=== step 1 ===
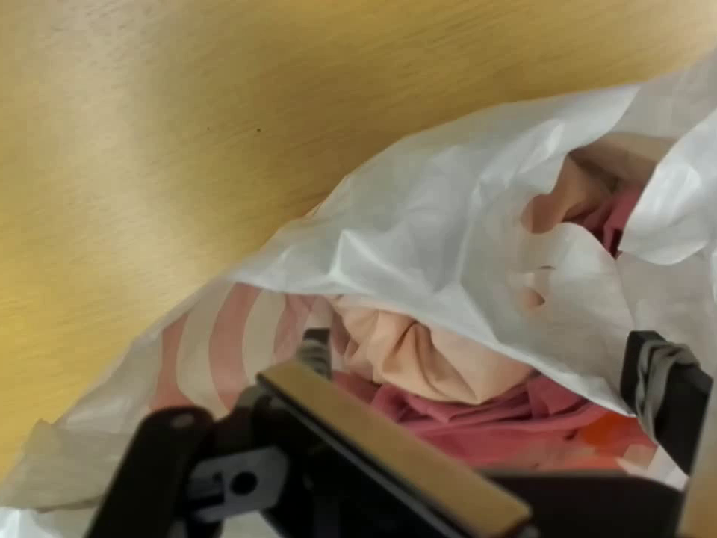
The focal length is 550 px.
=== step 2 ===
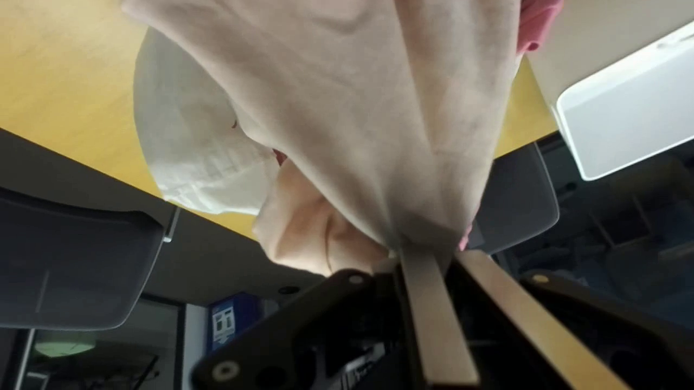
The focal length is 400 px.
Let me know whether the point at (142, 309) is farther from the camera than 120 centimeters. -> Yes.
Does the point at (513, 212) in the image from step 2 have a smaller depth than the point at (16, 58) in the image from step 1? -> No.
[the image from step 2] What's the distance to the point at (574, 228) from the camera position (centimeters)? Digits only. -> 267.8
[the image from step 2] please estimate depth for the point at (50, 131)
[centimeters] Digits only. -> 64.3
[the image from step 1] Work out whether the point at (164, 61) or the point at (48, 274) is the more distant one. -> point at (48, 274)
